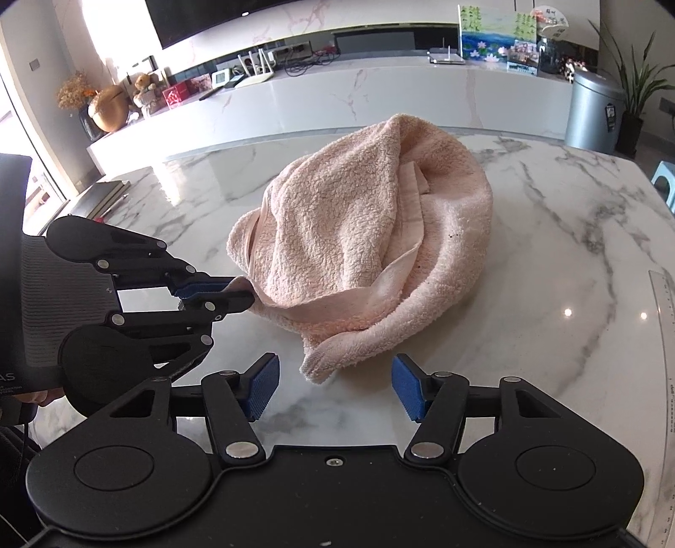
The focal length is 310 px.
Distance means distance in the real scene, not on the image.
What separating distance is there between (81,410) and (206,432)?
12.2 centimetres

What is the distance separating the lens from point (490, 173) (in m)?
0.339

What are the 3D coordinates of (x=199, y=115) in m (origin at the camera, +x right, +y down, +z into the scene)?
(-0.748, -0.926, 1.429)

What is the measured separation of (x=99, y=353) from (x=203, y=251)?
0.791ft

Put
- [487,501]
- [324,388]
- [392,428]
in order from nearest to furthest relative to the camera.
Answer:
[487,501]
[392,428]
[324,388]

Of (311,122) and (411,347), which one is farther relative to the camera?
(311,122)

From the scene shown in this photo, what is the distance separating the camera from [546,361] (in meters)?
0.191

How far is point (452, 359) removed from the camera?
0.210 metres

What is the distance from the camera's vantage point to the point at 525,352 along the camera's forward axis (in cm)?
20.0

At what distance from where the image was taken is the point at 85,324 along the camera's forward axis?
0.373 feet

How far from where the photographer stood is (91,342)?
4.35 inches

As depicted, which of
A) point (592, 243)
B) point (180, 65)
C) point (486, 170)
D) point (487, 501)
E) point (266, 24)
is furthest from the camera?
point (180, 65)

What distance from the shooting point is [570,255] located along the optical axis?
0.244 m

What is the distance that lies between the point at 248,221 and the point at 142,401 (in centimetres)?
23.3

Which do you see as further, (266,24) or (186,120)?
(186,120)

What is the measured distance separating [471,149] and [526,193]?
0.117 meters

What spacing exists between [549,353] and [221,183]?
45.4 centimetres

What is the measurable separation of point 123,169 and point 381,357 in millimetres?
2429

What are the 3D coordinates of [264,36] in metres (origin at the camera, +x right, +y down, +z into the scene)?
(-0.376, -1.289, 1.236)

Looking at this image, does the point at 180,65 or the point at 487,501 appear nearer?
the point at 487,501

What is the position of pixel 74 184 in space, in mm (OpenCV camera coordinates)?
(-2152, -825, 1821)

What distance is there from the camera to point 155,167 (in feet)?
1.859

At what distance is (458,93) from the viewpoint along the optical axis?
110.5 cm
